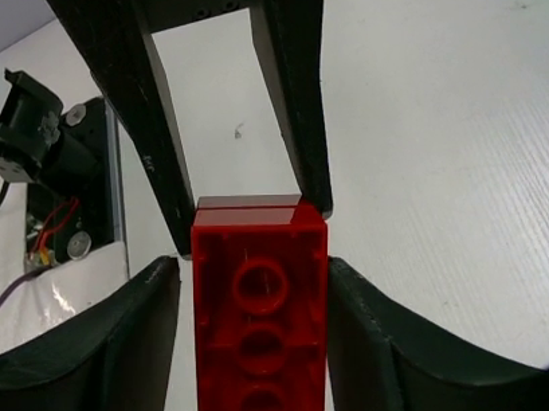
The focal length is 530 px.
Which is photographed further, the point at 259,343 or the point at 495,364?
the point at 259,343

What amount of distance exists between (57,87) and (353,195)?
1.407 ft

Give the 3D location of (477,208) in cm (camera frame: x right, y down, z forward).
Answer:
(14.9, 0.2, 39.8)

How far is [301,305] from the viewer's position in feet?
0.413

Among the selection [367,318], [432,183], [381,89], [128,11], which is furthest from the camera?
[381,89]

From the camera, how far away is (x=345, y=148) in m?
0.462

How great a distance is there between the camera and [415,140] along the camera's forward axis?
0.440 metres

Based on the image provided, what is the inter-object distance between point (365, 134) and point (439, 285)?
14.4cm

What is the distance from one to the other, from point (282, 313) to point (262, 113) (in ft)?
1.330

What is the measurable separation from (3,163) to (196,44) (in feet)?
0.813

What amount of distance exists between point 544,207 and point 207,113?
322 mm

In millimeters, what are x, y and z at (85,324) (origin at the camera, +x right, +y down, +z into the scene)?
(-34, 21, 93)

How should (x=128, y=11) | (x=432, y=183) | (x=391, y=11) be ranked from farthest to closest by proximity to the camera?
(x=391, y=11)
(x=432, y=183)
(x=128, y=11)

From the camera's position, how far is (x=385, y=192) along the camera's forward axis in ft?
1.414

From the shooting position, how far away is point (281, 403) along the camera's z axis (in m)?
0.128

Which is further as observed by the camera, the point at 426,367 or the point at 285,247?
the point at 285,247

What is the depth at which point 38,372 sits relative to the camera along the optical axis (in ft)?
0.223

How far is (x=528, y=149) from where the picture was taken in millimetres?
400

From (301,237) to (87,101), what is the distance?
0.565 m

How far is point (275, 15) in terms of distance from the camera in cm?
12.5

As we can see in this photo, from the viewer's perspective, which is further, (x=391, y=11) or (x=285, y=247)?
(x=391, y=11)

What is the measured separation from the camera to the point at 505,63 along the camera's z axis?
43.5cm

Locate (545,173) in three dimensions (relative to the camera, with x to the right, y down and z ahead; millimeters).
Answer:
(195, -23, 388)
